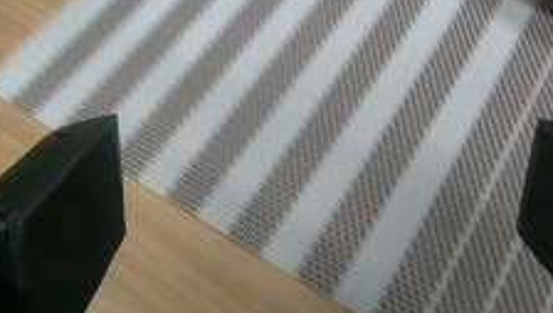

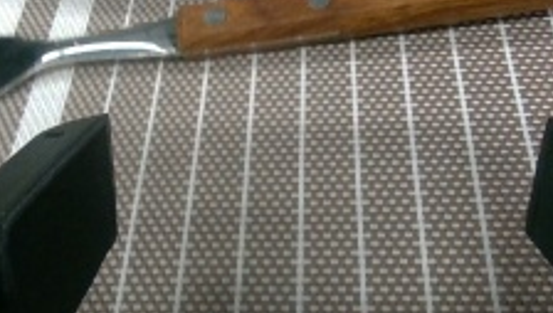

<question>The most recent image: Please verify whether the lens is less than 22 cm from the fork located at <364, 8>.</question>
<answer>yes</answer>
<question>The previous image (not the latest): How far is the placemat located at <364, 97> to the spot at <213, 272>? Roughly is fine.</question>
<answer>Looks like 7 cm.</answer>
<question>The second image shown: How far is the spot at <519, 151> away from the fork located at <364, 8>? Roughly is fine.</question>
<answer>5 cm or so.</answer>
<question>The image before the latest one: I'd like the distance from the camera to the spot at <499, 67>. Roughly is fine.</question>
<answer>Somewhere near 18 cm.</answer>
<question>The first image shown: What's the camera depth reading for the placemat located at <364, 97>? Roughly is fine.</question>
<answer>The depth is 18 cm.</answer>
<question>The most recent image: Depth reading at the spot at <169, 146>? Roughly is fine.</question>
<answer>Roughly 13 cm from the viewpoint.</answer>
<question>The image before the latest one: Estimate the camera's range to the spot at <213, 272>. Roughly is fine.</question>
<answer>That's 15 cm.</answer>
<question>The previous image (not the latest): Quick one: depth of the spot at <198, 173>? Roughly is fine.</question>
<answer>Approximately 17 cm.</answer>
